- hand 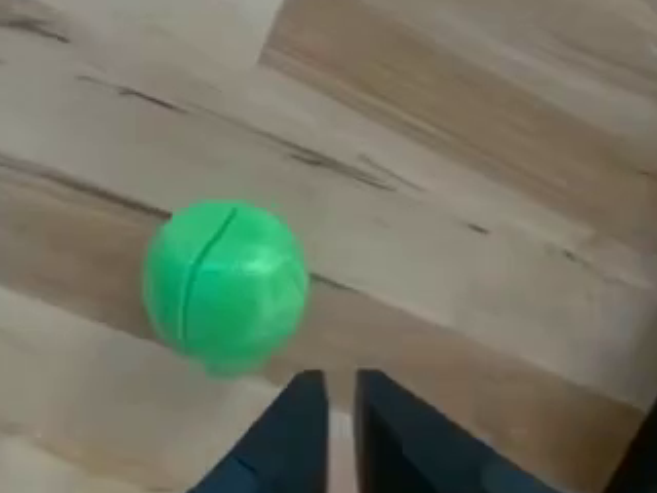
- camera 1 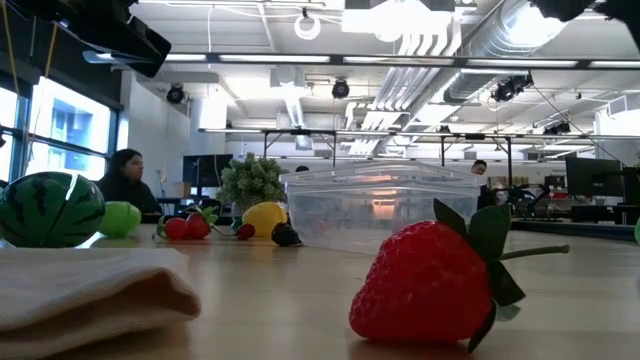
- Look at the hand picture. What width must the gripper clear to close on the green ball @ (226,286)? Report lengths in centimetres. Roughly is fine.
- about 5 cm
